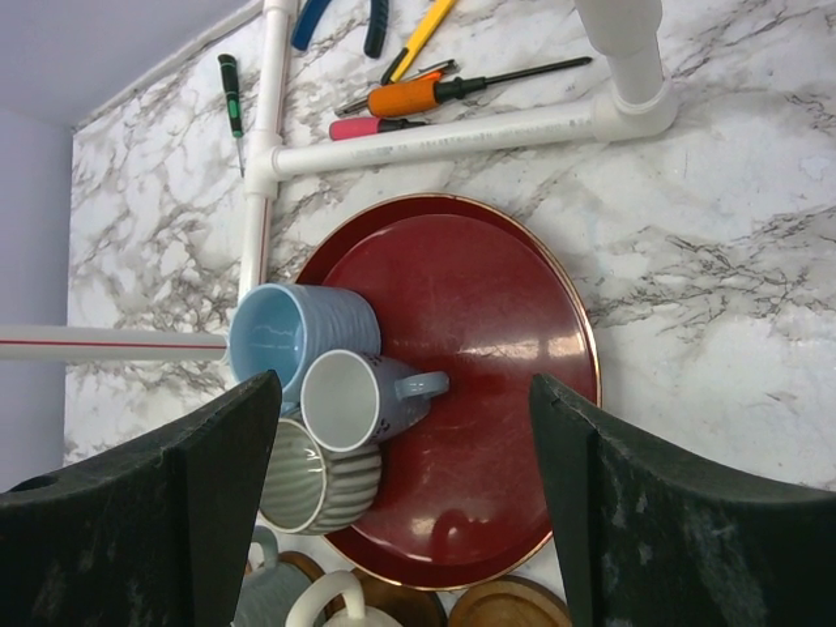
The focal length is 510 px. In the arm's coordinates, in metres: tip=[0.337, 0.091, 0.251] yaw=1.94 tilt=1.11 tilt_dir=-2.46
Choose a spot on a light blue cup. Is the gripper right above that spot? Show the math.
Light blue cup: pixel (285, 325)
Where the gripper would land: (601, 387)
Offset right in the image ≈ -0.263 m
Offset up in the image ≈ 0.060 m
Image right, in the arm's axes = (cos(yaw), sin(yaw)) = (cos(1.94), sin(1.94)) = (-0.361, 0.933)
Image up, in the arm's axes = (-sin(yaw), cos(yaw)) = (-0.933, -0.361)
Move = offset right · image right + offset up · image up = -0.263 · (-0.361, 0.933) + 0.060 · (-0.933, -0.361) = (0.039, -0.267) m
New position = tip + move = (0.337, 0.091) + (0.039, -0.267) = (0.376, -0.176) m
Distance to move = √(0.039² + (-0.267)²) = 0.270 m
Lined up (within 0.02 m)? 0.270 ≥ 0.02, so no
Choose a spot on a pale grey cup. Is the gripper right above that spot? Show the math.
Pale grey cup: pixel (271, 588)
Where the gripper would land: (601, 387)
Offset right in the image ≈ -0.268 m
Offset up in the image ≈ -0.162 m
Image right, in the arm's axes = (cos(yaw), sin(yaw)) = (cos(1.94), sin(1.94)) = (-0.361, 0.933)
Image up, in the arm's axes = (-sin(yaw), cos(yaw)) = (-0.933, -0.361)
Move = offset right · image right + offset up · image up = -0.268 · (-0.361, 0.933) + (-0.162) · (-0.933, -0.361) = (0.248, -0.192) m
New position = tip + move = (0.337, 0.091) + (0.248, -0.192) = (0.585, -0.101) m
Distance to move = √(0.248² + (-0.192)²) = 0.314 m
Lined up (within 0.02 m)? 0.314 ≥ 0.02, so no
